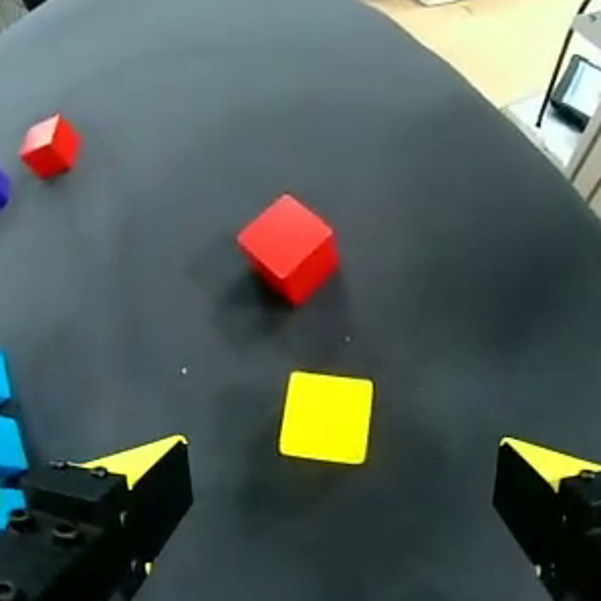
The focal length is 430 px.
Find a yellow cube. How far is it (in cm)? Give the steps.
Pixel: (327, 406)
Opposite edges: (285, 412), (367, 423)
Span in the image = √((367 − 285)² + (423 − 412)²) = 83 px
True span ≈ 2.9 cm
Depth = focal length × true span ÷ span in the image = 430 × 2.9 ÷ 83 = 15.0 cm
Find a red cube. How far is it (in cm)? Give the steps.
Pixel: (291, 249)
Opposite edges: (262, 275), (324, 219)
Span in the image = √((324 − 262)² + (275 − 219)²) = 84 px
True span ≈ 3.4 cm
Depth = focal length × true span ÷ span in the image = 430 × 3.4 ÷ 84 = 17.4 cm
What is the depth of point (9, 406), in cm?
18.4
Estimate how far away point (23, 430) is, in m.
0.18
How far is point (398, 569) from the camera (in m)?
0.14
